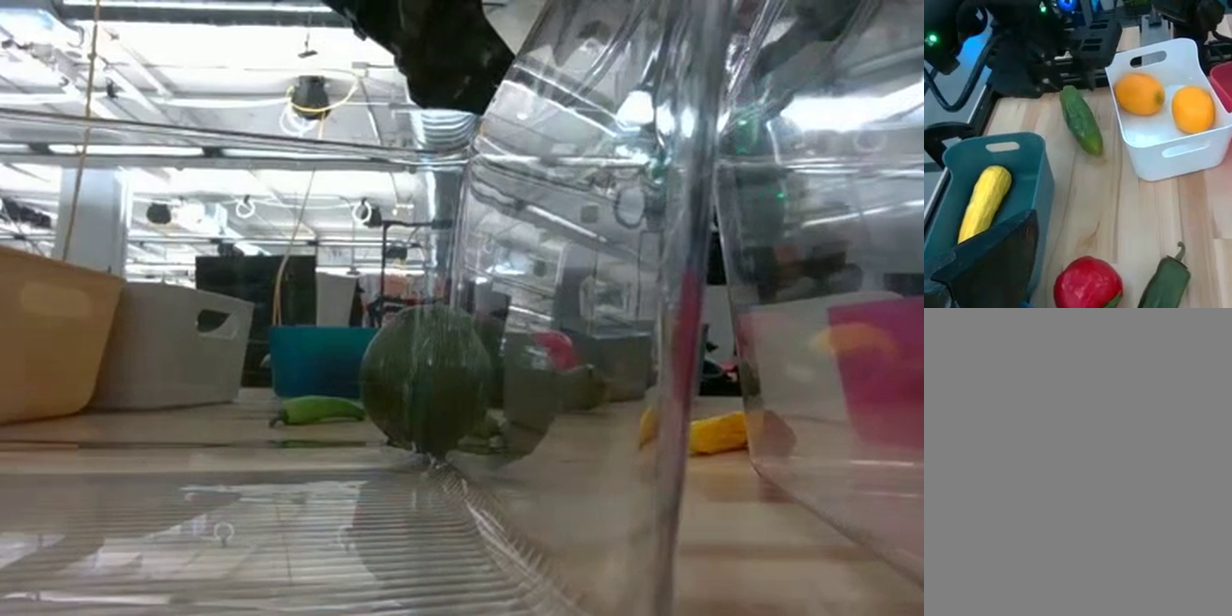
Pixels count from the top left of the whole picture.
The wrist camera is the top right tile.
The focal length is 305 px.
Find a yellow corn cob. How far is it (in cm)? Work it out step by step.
Position in the image: (984, 202)
Edges: (970, 199), (995, 212)
Apparent size = √((995 − 970)² + (212 − 199)²) = 28 px
Actual size ≈ 3.6 cm
Distance from the camera = focal length × actual size ÷ apparent size = 305 × 3.6 ÷ 28 = 39.2 cm
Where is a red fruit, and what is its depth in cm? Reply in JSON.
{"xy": [1086, 289], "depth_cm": 28.1}
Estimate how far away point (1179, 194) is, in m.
0.393
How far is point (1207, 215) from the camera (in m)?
0.369
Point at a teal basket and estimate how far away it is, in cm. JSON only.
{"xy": [1028, 174], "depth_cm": 44.2}
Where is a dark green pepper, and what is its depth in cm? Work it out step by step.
Position in the image: (1160, 296)
Edges: (1147, 287), (1180, 303)
Apparent size = √((1180 − 1147)² + (303 − 287)²) = 37 px
Actual size ≈ 3.4 cm
Distance from the camera = focal length × actual size ÷ apparent size = 305 × 3.4 ÷ 37 = 28.0 cm
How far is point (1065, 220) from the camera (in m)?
0.399
